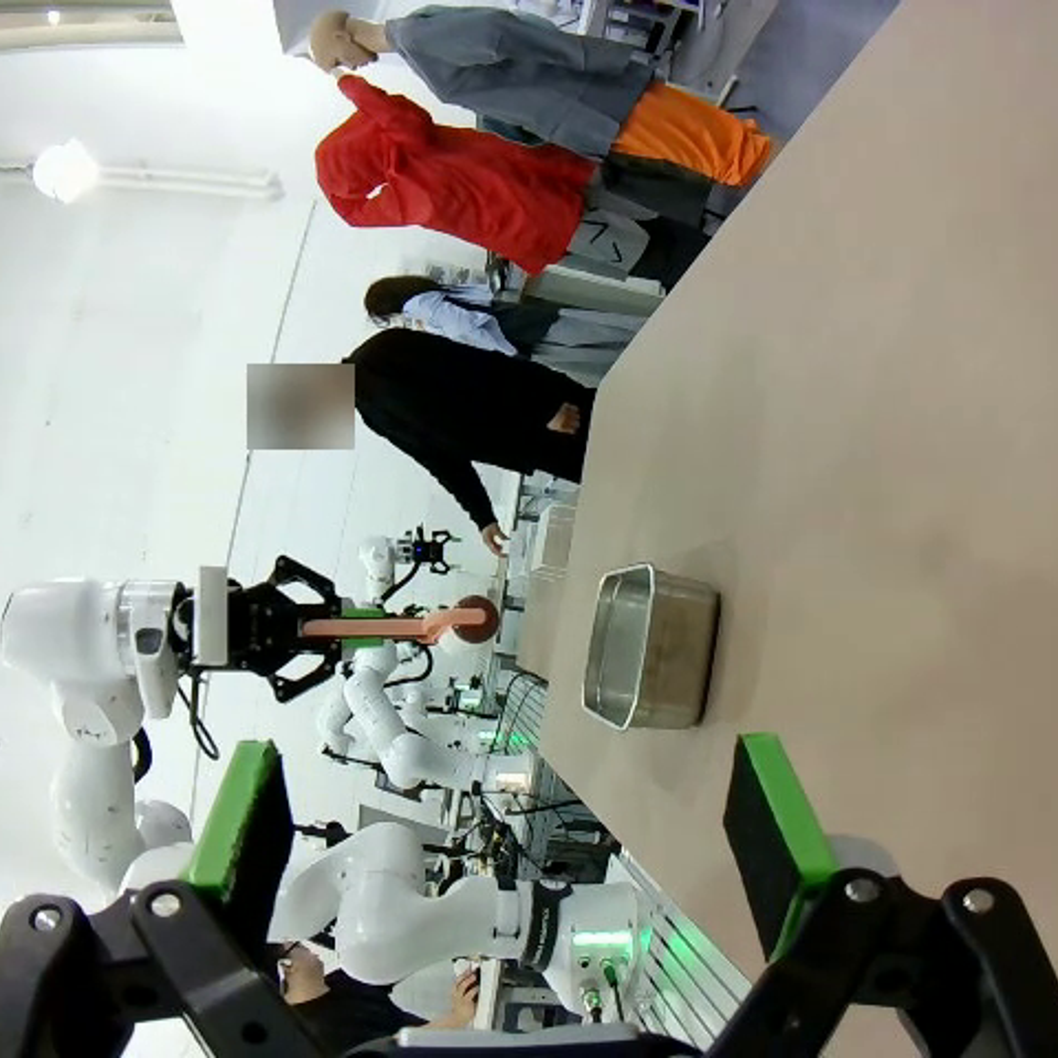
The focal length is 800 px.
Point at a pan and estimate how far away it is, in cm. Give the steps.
Position in the image: (653, 649)
Opposite edges: (639, 728), (663, 571)
Span in the image = √((663 - 639)² + (728 - 571)²) = 159 px
Physical span ≈ 11.4 cm
Distance = focal length × physical span / span in the image = 800 × 11.4 / 159 = 57.4 cm
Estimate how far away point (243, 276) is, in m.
4.546
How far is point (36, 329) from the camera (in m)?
3.981
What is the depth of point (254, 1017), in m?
0.072
